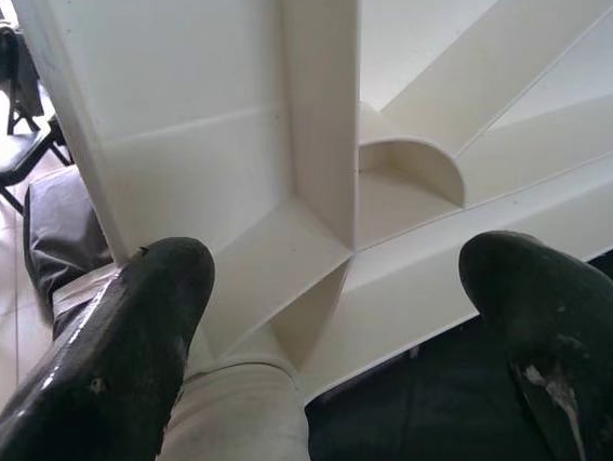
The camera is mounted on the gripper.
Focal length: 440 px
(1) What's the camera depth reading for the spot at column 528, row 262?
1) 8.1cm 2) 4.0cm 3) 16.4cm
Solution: 1
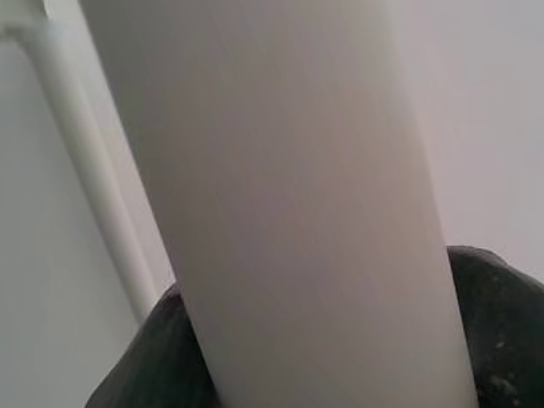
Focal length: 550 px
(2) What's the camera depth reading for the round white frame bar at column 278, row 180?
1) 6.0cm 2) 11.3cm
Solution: 1
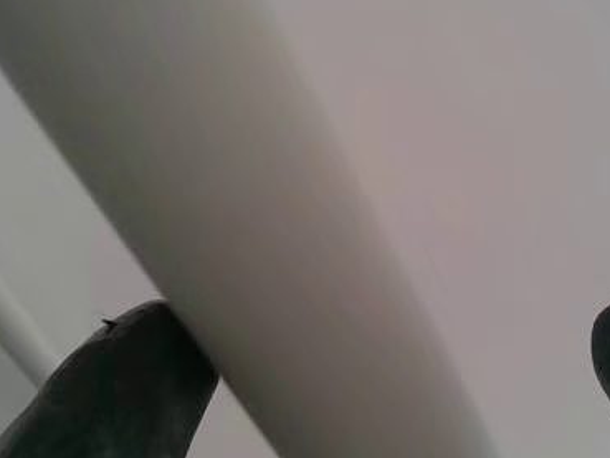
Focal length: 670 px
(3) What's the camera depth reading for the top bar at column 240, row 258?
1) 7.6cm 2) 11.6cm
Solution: 1
